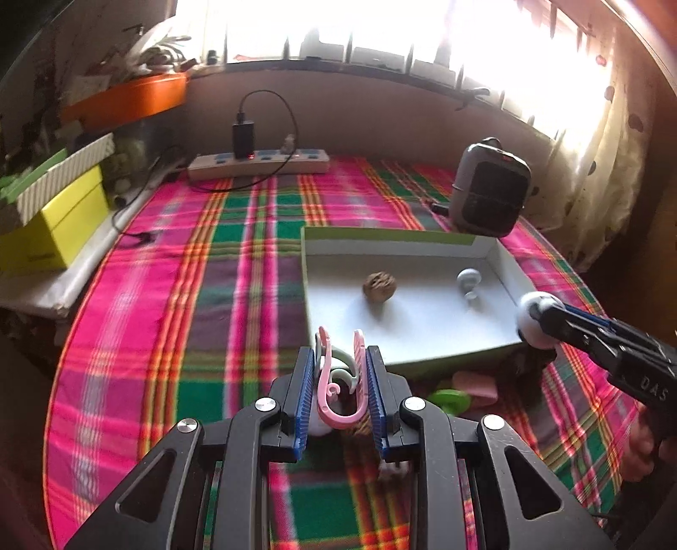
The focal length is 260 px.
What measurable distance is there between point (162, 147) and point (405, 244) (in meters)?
0.529

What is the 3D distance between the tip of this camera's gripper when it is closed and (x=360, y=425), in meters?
0.045

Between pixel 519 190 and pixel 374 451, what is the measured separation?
0.368 m

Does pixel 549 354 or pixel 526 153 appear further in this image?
pixel 526 153

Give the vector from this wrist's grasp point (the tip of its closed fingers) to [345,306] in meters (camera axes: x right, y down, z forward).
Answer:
(0.007, -0.019, 0.092)

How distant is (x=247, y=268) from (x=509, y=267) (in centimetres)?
29.2

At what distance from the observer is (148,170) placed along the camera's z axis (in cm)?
37.7

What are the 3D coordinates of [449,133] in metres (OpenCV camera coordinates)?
(0.275, -0.384, 0.523)

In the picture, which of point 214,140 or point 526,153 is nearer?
point 214,140

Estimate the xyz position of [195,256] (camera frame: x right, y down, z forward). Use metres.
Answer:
(-0.152, -0.034, 0.246)

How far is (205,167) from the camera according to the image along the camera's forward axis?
37.2 centimetres

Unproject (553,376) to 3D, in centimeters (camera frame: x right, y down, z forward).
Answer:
(22.1, 9.1, 18.9)

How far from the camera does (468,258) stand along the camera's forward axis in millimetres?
298

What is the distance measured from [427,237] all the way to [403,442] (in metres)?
0.241

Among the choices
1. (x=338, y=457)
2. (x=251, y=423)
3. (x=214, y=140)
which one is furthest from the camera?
(x=214, y=140)

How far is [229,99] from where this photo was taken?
42.3cm

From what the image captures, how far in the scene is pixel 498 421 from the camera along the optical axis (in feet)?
0.206

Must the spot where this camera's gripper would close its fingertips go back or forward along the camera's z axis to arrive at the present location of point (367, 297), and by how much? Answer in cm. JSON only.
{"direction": "forward", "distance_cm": 9.7}

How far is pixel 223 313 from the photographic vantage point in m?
0.203

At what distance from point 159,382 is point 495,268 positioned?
0.368 meters

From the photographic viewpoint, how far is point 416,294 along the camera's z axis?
24.4 centimetres

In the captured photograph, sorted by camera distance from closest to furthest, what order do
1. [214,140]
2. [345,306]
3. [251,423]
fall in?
[251,423]
[345,306]
[214,140]

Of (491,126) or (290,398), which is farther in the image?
(491,126)

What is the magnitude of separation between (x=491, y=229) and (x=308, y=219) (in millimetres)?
267

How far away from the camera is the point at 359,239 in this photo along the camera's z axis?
25.9cm

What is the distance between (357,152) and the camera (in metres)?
0.548

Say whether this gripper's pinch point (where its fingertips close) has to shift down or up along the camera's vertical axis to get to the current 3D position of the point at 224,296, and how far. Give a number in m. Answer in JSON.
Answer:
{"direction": "up", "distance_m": 0.027}
